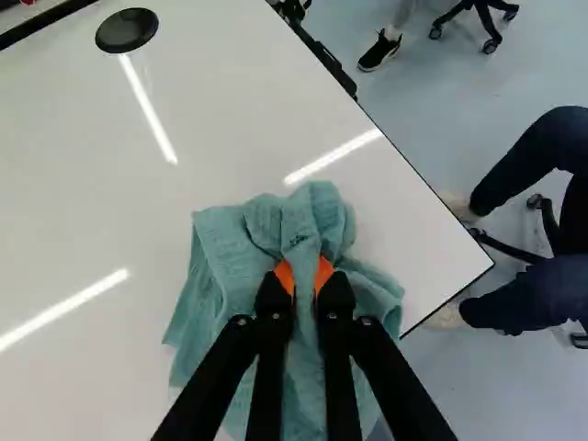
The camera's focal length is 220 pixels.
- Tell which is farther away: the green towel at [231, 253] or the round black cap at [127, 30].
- The round black cap.
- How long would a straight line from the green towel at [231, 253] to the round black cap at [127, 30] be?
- 371mm.
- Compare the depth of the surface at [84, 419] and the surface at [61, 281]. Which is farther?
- The surface at [61, 281].
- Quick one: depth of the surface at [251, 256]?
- 157mm.
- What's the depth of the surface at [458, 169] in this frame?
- 1139mm.
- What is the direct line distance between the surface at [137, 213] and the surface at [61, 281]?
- 94mm.
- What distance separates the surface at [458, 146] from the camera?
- 1174mm.
